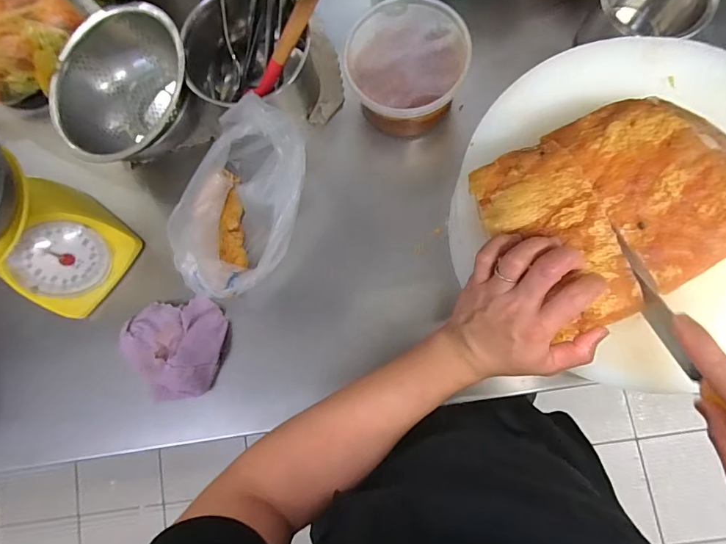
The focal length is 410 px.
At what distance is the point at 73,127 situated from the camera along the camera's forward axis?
53.6cm

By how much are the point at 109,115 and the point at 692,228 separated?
0.69 metres

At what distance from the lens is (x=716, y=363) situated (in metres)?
0.29

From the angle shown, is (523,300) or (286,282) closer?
(523,300)

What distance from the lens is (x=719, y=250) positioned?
1.126 ft

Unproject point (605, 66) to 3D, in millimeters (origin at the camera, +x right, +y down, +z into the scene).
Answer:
(254, -215, 430)

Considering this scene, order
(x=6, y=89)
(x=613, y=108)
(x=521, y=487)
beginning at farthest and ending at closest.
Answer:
(x=6, y=89)
(x=613, y=108)
(x=521, y=487)

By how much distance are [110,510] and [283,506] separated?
4.862 feet

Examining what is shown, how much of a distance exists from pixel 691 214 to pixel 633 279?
7.1 centimetres

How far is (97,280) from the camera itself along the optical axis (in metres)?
0.55

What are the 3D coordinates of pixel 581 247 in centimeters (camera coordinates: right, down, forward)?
(18.5, -2.0, 34.8)

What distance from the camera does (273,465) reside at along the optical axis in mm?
337

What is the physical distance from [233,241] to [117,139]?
237 mm

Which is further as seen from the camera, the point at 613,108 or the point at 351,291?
the point at 351,291

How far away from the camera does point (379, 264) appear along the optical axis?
605 mm

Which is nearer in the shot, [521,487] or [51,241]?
[521,487]

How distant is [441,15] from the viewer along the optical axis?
477 millimetres

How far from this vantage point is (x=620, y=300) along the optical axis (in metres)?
0.35

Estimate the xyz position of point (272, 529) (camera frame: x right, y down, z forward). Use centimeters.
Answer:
(-6.7, 19.2, 30.4)

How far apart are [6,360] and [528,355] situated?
0.72 m

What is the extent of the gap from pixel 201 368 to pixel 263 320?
11.4 centimetres

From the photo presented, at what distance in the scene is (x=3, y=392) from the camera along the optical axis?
0.60 m

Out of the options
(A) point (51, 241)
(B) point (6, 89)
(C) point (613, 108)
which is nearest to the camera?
(C) point (613, 108)
